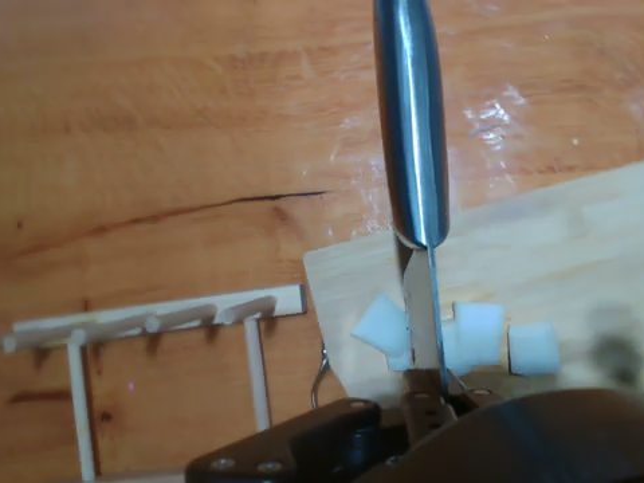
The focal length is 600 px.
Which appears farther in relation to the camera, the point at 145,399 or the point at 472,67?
the point at 145,399

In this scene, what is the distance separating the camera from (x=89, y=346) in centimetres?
44.8

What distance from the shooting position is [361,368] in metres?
0.398

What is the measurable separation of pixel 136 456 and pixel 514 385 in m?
0.269

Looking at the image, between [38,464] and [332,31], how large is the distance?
38.1 cm

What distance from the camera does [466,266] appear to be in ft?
1.284

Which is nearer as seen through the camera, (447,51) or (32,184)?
(447,51)

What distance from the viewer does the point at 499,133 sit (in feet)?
1.340

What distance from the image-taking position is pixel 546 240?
15.11 inches

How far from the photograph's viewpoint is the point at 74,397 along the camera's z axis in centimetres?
43.7

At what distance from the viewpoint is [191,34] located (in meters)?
0.445

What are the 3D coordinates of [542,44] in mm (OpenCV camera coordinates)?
(147, -131, 406)

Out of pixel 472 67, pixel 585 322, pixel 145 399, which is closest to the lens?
pixel 585 322

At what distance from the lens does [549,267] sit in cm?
38.3

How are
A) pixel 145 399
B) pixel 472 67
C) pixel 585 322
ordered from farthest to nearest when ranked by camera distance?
pixel 145 399, pixel 472 67, pixel 585 322

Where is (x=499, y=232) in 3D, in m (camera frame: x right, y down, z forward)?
(0.114, -0.006, 0.389)

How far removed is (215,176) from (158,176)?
0.140ft

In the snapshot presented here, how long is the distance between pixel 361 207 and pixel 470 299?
3.80 inches

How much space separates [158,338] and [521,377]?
9.85 inches

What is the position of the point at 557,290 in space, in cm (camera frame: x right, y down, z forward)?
(14.8, 3.1, 38.2)

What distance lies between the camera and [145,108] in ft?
1.470

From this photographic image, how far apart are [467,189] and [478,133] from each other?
0.039 metres

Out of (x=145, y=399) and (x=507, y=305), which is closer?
(x=507, y=305)
